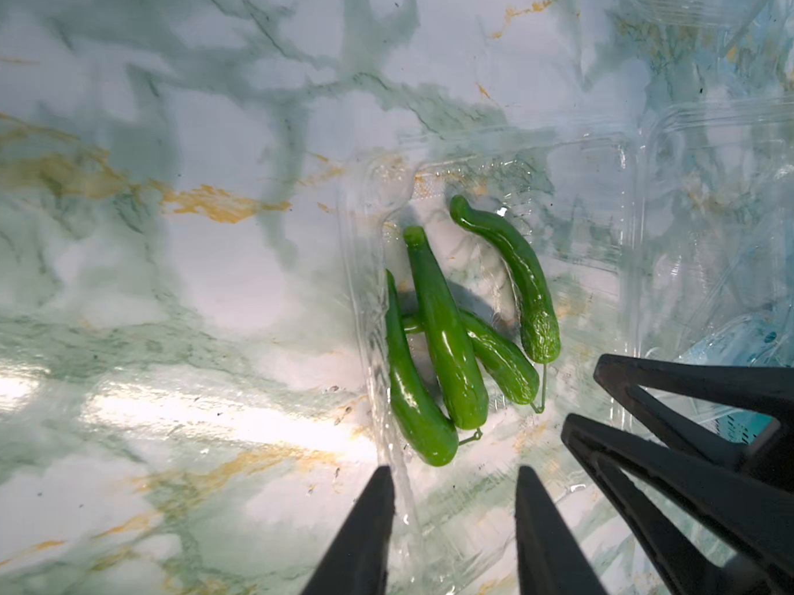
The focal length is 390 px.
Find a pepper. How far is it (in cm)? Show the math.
Position in the image: (449, 343)
Edges: (412, 226), (475, 428)
Apparent size = √((475 - 412)² + (428 - 226)²) = 212 px
Actual size ≈ 9.8 cm
Depth = focal length × actual size / apparent size = 390 × 9.8 / 212 = 18.0 cm
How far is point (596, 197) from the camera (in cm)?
24.5
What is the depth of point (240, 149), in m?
0.137
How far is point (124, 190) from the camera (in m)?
0.122
